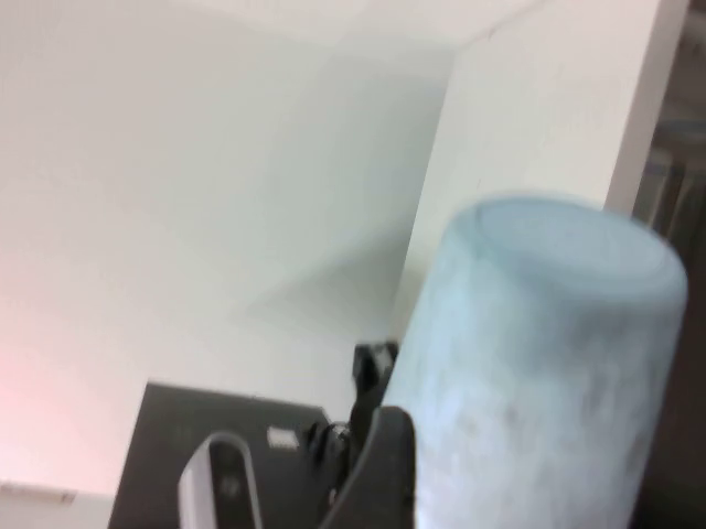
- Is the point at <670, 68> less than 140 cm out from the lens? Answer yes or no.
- yes
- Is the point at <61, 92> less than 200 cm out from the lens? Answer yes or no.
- yes
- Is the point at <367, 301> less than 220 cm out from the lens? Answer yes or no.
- yes
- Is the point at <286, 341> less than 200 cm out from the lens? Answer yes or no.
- yes
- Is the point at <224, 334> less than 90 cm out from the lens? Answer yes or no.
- no
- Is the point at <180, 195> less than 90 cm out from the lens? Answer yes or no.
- no
